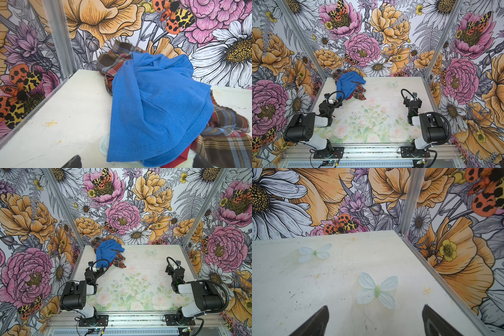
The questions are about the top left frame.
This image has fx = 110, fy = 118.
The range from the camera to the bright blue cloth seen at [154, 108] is 20 cm.
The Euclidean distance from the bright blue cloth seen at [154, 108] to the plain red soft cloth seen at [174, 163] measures 10 cm.
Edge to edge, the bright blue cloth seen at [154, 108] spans 19 cm.
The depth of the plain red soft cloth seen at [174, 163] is 20 cm.
